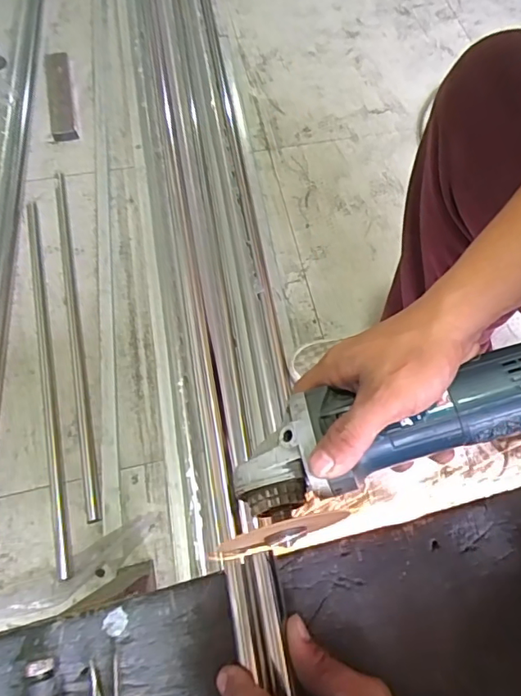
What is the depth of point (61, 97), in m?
1.135
